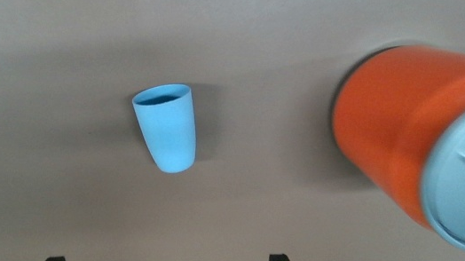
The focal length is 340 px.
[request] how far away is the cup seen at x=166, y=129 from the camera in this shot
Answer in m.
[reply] 0.440 m
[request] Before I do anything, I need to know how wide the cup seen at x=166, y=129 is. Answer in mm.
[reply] 74 mm
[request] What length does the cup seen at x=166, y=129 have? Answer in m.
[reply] 0.121 m
